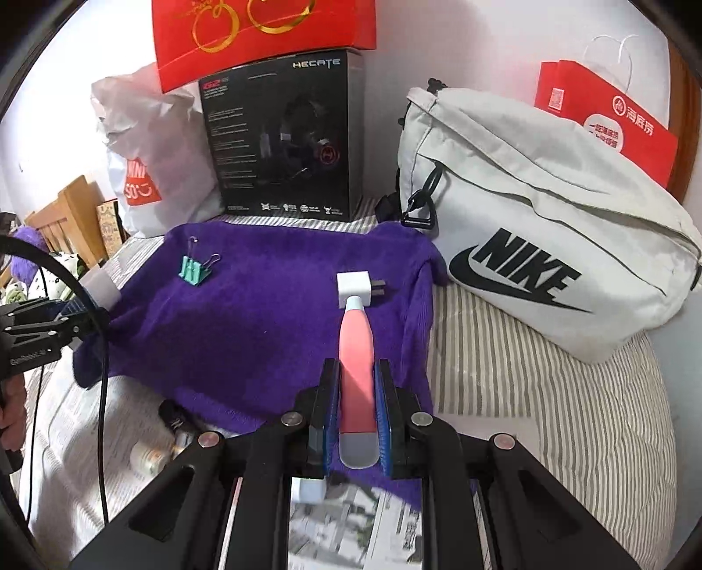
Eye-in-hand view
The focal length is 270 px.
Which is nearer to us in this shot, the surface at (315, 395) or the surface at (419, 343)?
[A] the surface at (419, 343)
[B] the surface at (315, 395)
[B] the surface at (315, 395)
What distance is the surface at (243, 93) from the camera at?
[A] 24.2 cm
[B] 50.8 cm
[A] 24.2 cm
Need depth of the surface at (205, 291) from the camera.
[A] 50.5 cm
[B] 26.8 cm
[B] 26.8 cm
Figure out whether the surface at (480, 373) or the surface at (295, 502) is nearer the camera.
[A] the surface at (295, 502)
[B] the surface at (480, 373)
[A] the surface at (295, 502)
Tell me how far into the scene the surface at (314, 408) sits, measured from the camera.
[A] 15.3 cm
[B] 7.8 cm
[B] 7.8 cm
